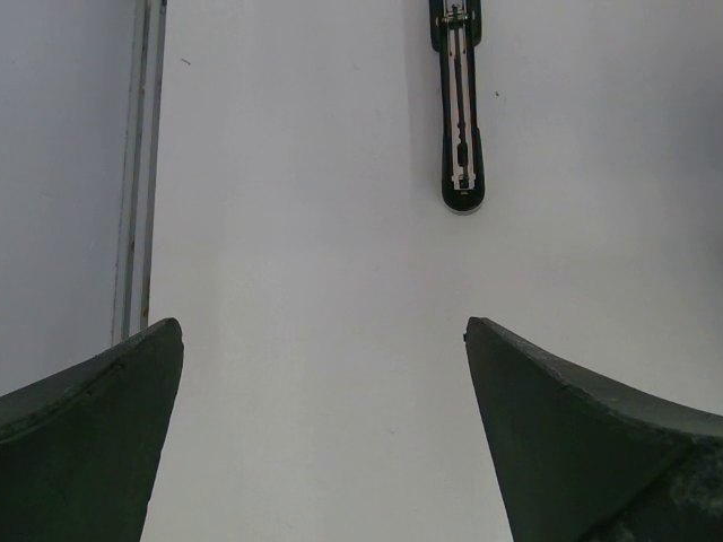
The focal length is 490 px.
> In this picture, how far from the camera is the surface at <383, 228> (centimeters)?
Looks like 35.5 centimeters.
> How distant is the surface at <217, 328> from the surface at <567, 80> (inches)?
Straight line: 12.2 inches.
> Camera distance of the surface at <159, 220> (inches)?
Roughly 15.5 inches from the viewpoint.
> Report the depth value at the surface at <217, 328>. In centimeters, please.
About 36.4 centimeters.
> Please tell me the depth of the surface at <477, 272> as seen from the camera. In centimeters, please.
The camera is 33.6 centimeters from the surface at <477, 272>.
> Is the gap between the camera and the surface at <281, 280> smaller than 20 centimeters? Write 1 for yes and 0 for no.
0
